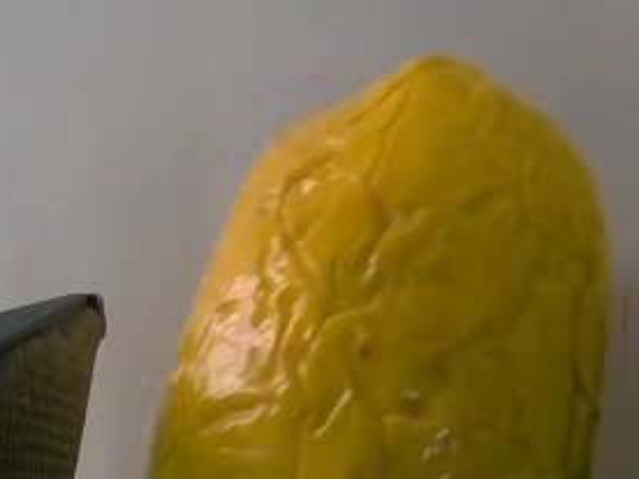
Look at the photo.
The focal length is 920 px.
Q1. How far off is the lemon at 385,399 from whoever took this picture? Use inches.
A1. 3 in

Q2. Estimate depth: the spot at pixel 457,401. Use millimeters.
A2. 84 mm

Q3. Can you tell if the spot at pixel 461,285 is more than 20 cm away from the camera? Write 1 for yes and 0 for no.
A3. 0

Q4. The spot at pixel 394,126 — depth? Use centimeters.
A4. 10 cm

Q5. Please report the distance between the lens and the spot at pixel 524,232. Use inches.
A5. 4 in

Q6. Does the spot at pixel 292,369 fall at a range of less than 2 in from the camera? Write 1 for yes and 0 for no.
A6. 0

